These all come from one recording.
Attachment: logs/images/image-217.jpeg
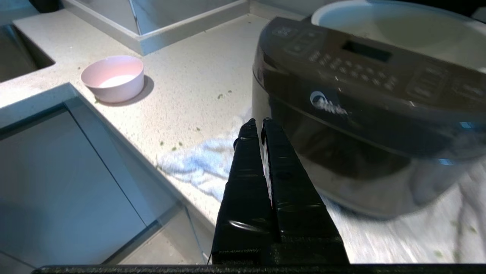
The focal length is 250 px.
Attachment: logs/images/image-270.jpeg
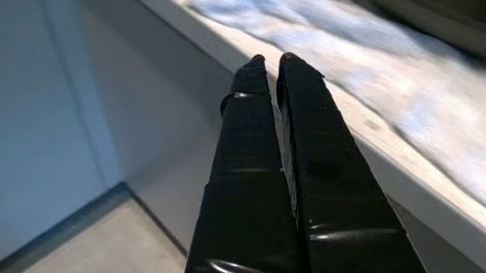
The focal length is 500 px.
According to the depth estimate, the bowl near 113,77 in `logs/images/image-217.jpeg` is 0.534 m from the camera.
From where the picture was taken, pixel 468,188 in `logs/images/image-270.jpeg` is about 0.356 m away.
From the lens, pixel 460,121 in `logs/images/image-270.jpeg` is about 0.389 m away.
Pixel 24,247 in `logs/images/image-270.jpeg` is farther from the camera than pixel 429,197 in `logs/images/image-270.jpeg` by 0.852 m.
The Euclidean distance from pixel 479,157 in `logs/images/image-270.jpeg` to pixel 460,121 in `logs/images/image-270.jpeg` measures 0.034 m.
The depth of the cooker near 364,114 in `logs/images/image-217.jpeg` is 0.193 m.
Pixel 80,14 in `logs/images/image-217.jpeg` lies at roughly 0.762 m from the camera.
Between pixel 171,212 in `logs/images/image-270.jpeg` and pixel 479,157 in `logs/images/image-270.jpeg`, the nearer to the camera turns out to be pixel 479,157 in `logs/images/image-270.jpeg`.
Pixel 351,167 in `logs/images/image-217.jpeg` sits 0.234 m from the camera.
